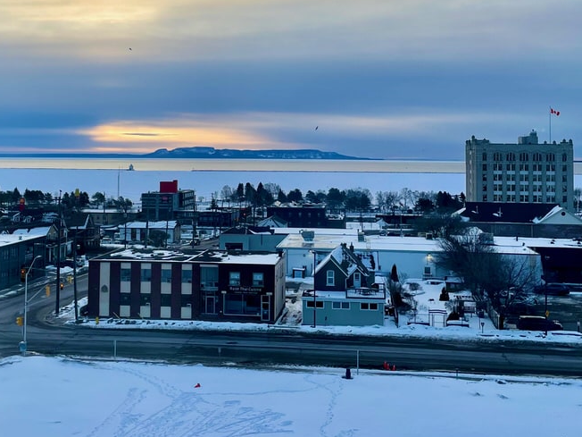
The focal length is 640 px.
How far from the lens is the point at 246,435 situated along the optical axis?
27.2 meters

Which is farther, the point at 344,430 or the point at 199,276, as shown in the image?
the point at 199,276

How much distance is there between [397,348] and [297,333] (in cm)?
757

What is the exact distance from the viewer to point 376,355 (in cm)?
4060

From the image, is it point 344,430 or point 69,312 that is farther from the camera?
point 69,312

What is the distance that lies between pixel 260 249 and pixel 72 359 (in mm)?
40166

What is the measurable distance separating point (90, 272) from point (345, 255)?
20.8 metres

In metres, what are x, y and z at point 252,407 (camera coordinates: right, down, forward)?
(-1.83, 8.82, 30.49)

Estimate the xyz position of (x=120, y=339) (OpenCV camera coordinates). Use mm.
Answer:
(-11697, 8274, 44321)

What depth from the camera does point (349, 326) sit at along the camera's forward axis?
4873 centimetres

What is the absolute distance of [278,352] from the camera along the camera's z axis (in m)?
41.0

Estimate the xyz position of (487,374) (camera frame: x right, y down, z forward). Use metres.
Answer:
(10.93, 8.67, 36.37)

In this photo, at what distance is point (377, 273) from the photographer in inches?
2544

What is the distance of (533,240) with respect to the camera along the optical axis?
7842 cm

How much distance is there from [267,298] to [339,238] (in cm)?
2837

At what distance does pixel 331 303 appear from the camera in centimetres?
4907

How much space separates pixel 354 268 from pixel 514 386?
1833 centimetres

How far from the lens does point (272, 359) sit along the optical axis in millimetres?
39317

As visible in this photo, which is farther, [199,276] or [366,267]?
[366,267]

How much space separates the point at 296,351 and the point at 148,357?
30.3ft

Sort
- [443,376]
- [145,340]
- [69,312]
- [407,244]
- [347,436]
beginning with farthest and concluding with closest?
[407,244]
[69,312]
[145,340]
[443,376]
[347,436]

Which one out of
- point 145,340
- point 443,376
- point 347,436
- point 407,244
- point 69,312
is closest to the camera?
point 347,436

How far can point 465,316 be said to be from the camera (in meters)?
51.8
